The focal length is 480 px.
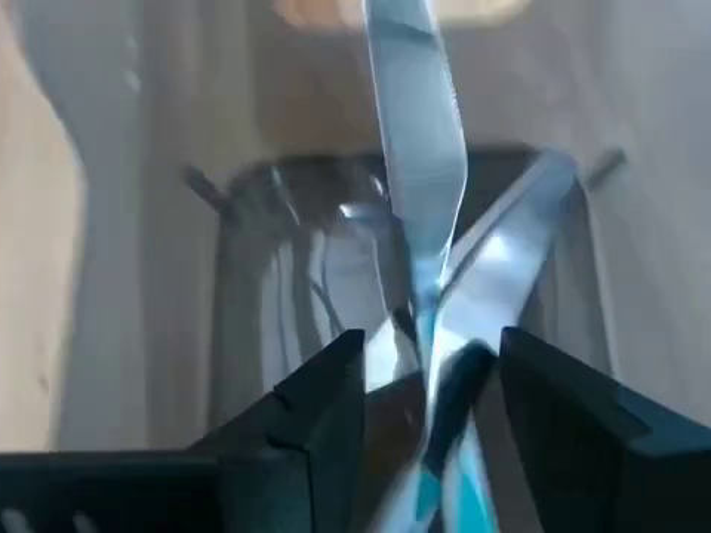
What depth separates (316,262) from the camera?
0.512 feet

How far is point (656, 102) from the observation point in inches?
6.28

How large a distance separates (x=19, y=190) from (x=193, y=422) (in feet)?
0.334

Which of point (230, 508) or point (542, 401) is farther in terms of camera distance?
point (542, 401)

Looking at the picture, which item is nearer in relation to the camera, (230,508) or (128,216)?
(230,508)

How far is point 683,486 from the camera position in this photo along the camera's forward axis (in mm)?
46

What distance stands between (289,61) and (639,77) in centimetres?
12.5

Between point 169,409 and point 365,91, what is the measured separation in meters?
0.123

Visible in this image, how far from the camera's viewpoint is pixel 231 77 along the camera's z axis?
17.6 centimetres

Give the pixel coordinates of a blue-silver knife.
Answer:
(415, 176)

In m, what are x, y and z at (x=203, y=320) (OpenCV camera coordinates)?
(-0.047, 0.017, 0.155)

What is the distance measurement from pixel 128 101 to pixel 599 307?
176 mm

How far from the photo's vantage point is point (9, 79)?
184 mm

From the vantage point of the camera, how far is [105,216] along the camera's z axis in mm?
167

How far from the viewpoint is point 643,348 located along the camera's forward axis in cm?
14.0

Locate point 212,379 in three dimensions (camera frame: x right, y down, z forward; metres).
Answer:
(-0.043, 0.035, 0.150)

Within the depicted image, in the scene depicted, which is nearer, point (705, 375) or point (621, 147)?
point (705, 375)

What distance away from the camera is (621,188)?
15.3cm
